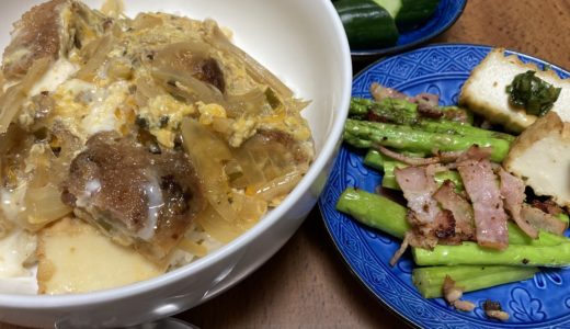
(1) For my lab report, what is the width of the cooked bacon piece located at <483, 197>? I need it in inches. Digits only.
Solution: 0.6
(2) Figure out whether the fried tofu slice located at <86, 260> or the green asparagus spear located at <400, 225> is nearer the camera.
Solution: fried tofu slice
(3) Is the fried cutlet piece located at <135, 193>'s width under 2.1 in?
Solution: Yes
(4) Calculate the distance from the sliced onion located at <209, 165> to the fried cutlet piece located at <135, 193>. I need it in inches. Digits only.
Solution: 1.2
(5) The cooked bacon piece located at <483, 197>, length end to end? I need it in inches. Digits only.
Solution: 1.9
